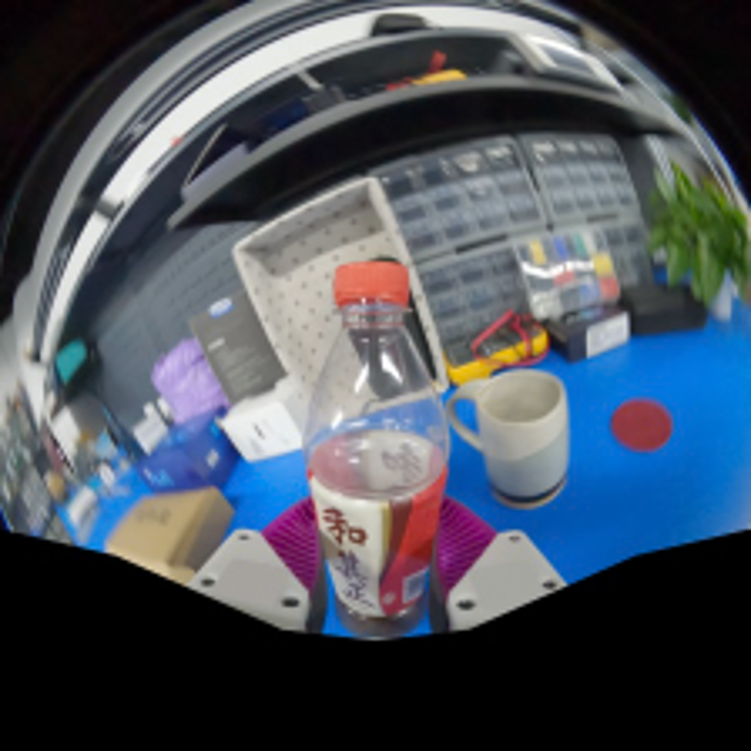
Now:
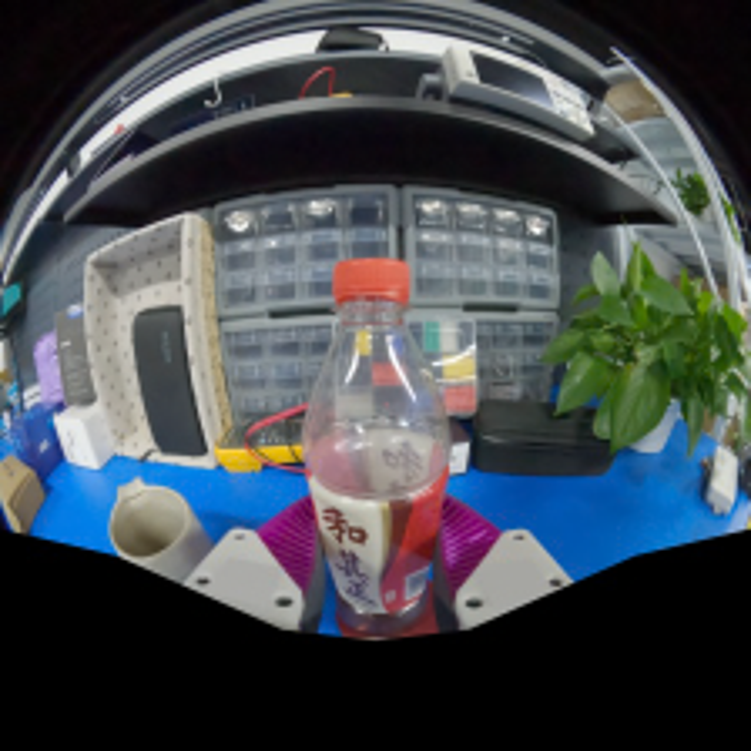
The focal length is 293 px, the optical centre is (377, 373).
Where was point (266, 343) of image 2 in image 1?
[458, 276]
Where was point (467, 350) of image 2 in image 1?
[602, 251]
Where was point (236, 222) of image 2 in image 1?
[397, 182]
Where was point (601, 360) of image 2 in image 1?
[682, 246]
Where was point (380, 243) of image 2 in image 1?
[520, 182]
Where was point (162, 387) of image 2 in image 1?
hidden
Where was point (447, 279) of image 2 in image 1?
[571, 201]
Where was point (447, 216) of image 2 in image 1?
[554, 153]
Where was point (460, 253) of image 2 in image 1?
[571, 180]
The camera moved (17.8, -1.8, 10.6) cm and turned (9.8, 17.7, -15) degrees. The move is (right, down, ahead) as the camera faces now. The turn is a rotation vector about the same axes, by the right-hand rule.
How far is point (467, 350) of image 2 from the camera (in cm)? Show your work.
Match in image 1: (602, 251)
Lens distortion: too large to triangulate
Depth by eye: about 39.1 cm
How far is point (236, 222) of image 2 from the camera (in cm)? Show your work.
Match in image 1: (397, 182)
Lens distortion: too large to triangulate
Depth by eye: about 35.1 cm
